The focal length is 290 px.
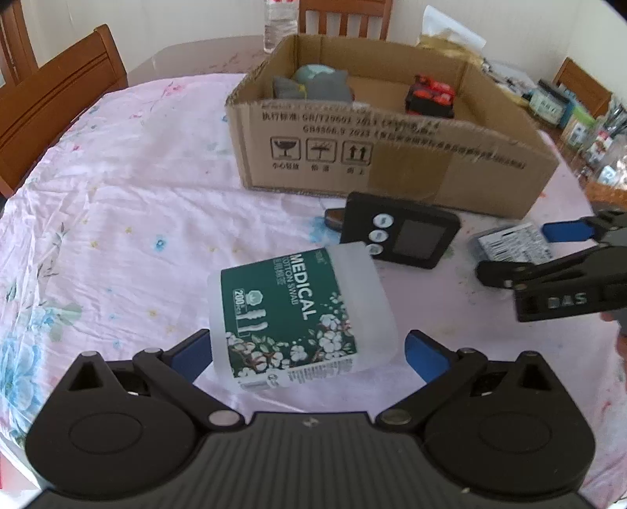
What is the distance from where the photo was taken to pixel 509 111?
216mm

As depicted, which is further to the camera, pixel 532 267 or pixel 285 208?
pixel 285 208

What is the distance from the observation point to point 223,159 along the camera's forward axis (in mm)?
245

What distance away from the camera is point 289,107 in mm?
158

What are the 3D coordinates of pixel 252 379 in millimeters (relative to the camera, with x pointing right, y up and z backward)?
(-24, -49, -114)

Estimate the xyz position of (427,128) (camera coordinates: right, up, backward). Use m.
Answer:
(0.073, 0.084, -0.158)

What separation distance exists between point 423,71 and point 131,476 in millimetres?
452

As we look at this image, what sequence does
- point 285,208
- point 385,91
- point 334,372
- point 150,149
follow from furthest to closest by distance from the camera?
point 385,91 → point 150,149 → point 285,208 → point 334,372

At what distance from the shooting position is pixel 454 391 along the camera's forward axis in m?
0.067

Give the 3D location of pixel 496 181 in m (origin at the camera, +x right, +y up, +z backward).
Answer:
(0.140, 0.061, -0.181)

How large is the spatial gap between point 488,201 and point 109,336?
296 mm

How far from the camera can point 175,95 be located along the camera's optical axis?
1.057ft

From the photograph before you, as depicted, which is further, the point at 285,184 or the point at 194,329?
the point at 285,184

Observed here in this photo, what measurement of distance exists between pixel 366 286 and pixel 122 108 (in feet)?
1.395

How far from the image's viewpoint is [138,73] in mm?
419

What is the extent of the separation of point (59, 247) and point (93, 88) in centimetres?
45.5

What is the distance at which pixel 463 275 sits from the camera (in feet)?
0.617

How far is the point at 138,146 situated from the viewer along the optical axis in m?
0.257

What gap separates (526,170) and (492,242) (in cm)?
6.3

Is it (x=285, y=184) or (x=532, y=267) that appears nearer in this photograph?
(x=532, y=267)

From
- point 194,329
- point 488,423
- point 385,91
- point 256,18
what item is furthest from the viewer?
point 256,18

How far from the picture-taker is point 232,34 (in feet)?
3.194

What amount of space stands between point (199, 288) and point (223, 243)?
0.037m
